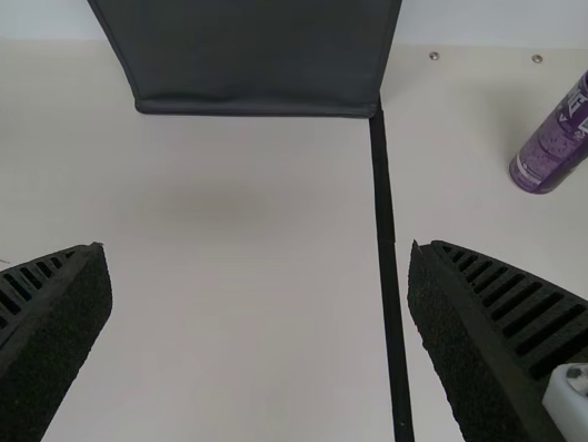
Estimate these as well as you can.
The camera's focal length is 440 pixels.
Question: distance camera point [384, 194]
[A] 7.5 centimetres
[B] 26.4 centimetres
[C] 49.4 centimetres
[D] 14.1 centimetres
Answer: [C]

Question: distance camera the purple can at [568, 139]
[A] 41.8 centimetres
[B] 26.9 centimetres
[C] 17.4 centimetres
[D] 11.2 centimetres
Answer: [A]

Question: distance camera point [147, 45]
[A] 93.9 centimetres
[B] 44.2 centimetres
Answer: [B]

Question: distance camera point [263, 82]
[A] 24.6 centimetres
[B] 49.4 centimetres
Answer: [B]

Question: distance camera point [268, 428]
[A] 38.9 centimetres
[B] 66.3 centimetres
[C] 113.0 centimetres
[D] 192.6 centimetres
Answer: [A]

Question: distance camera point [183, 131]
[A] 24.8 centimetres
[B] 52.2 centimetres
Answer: [B]

